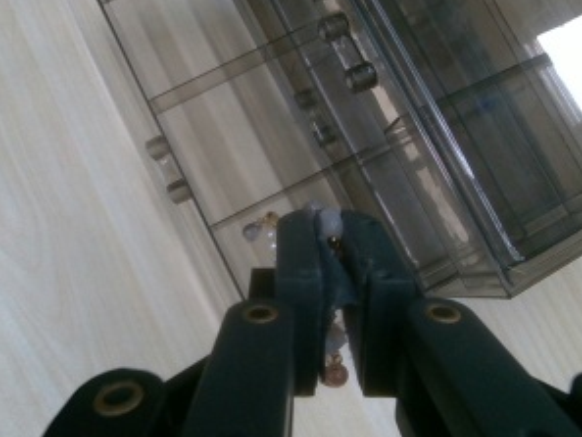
Find the depth of the spot at pixel <171, 291>. Use mm. A rough figure will do. Just the number.
242
Find the depth of the spot at pixel <24, 355>. Use mm. A rough figure will do. Just the number.
226
Find the depth of the spot at pixel <65, 265>. Use mm. A rough figure will do. Just the number.
236
